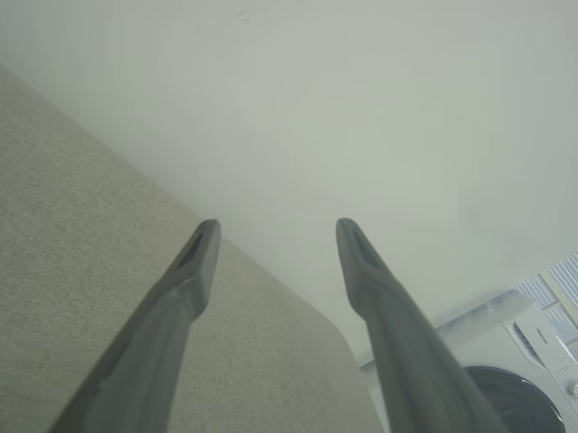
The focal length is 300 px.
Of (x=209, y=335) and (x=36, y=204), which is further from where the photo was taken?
(x=209, y=335)

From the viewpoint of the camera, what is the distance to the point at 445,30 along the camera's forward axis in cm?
55.1

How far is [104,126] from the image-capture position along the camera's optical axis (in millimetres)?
530

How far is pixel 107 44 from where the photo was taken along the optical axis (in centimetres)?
46.1

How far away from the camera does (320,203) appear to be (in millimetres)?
731

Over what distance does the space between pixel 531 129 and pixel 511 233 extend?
1.188ft

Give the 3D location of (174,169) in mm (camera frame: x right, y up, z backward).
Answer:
(-237, 97, -605)

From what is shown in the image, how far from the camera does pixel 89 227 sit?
269mm

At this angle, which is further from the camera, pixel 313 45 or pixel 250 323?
pixel 313 45

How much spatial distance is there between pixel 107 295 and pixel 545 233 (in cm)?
126.1

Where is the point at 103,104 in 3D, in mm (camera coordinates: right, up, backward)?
(-333, 200, -510)

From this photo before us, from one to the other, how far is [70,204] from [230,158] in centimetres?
37.7

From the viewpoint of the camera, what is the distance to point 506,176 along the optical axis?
79.8 cm

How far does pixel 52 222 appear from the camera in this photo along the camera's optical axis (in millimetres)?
239

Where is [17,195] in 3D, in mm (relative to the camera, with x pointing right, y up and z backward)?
(-218, 17, -226)

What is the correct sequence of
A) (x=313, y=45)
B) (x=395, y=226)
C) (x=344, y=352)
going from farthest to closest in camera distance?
(x=395, y=226) → (x=344, y=352) → (x=313, y=45)

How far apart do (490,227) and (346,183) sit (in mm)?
532

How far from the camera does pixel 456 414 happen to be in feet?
0.166

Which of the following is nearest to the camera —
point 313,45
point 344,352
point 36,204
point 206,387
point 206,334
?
point 36,204

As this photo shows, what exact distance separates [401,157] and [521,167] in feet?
1.255

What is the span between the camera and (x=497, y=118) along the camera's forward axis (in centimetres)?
68.6

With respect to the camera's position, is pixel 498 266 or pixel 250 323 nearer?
pixel 250 323

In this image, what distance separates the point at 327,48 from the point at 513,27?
39.6 cm
